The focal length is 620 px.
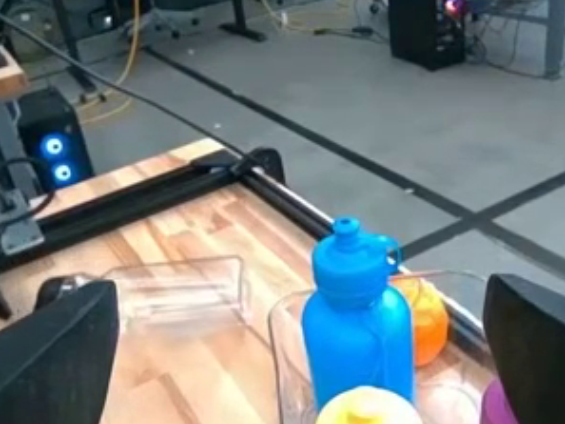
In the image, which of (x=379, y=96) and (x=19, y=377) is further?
(x=379, y=96)

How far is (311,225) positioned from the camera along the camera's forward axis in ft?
2.480

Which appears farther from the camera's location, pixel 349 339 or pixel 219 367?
pixel 219 367

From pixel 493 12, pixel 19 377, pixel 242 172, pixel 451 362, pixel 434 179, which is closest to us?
pixel 19 377

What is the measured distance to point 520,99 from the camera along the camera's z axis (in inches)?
126.57

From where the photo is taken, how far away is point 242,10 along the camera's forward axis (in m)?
4.507

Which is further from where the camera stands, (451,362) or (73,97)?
(73,97)

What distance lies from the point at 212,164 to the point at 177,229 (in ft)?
0.483

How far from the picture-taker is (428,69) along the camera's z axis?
3.757 metres

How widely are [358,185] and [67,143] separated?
1.201 m

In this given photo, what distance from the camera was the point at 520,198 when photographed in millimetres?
2441

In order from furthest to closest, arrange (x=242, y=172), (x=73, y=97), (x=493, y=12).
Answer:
(x=73, y=97) → (x=493, y=12) → (x=242, y=172)

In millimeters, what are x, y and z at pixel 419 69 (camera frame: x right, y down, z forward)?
(824, -862, 3797)

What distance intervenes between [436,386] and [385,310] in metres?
0.169

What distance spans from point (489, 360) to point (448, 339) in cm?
4.6

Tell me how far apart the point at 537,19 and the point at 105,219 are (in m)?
2.887

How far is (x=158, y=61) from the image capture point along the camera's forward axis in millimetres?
4474

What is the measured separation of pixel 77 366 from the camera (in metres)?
0.087

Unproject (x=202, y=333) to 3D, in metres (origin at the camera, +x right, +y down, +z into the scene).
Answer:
(-0.080, 0.122, 0.621)

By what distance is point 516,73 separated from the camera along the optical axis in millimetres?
3524

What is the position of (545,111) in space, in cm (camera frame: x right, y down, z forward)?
(127.2, -49.0, 306.7)

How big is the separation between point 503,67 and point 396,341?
356.4cm

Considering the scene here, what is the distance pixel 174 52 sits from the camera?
15.384ft
